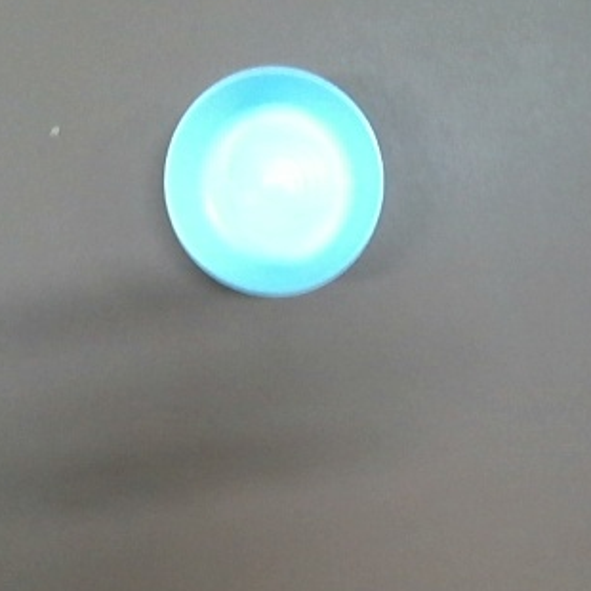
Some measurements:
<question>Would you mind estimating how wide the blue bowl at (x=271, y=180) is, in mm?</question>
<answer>That'd be about 127 mm.</answer>
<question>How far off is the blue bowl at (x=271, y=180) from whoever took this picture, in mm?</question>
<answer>Around 444 mm.</answer>
